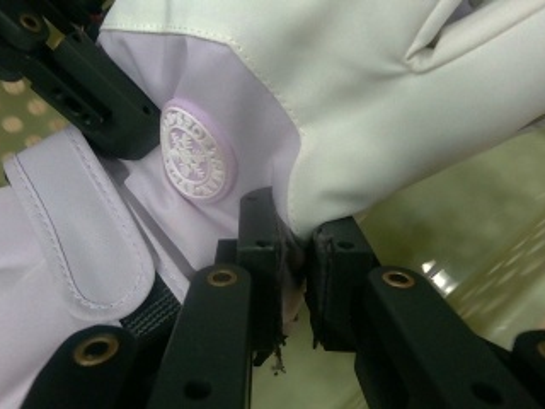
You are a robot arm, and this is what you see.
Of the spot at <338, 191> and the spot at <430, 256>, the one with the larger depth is the spot at <430, 256>.
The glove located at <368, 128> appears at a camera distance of 8 cm.
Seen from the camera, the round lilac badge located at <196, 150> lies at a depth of 9 cm.
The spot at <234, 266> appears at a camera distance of 7 cm.
